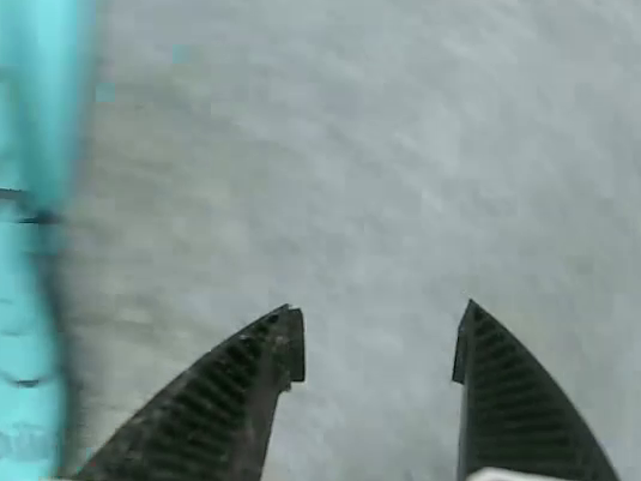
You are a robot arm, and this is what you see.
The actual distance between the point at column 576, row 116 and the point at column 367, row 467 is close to 0.223 m.
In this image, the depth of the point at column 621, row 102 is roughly 0.294 m.
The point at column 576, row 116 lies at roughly 0.292 m from the camera.
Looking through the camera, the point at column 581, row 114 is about 0.293 m away.
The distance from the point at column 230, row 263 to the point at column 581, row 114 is 0.204 m.
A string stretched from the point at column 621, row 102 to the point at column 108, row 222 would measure 0.276 m.
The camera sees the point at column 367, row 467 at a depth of 0.299 m.
